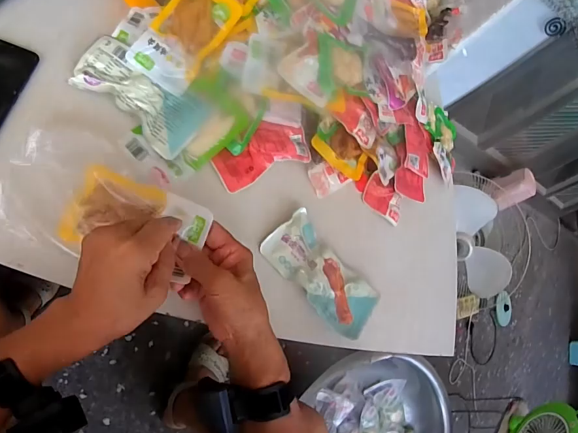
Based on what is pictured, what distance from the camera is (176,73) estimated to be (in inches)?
16.89

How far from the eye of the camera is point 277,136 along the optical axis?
0.49 meters

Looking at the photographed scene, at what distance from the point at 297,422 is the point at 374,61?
0.46 metres

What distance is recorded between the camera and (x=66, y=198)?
0.33 m

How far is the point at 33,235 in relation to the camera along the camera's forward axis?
318 millimetres

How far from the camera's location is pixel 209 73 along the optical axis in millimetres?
460

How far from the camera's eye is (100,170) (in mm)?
333

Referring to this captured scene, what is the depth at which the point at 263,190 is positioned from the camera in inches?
19.00

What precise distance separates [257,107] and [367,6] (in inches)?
9.23

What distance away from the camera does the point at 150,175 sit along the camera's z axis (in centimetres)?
35.6

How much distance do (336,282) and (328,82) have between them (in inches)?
9.85

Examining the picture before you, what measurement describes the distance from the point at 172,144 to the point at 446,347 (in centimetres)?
52.2

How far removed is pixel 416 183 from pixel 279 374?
374 millimetres

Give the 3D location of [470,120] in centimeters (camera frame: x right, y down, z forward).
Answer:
(73.0, -34.7, 142.9)

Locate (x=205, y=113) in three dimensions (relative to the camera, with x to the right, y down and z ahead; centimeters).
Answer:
(-9.5, -11.8, 44.1)

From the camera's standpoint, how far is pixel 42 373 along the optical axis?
0.25 meters

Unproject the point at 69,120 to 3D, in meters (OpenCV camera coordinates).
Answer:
(-0.231, -0.101, 0.371)

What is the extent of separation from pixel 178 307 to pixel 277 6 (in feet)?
1.29
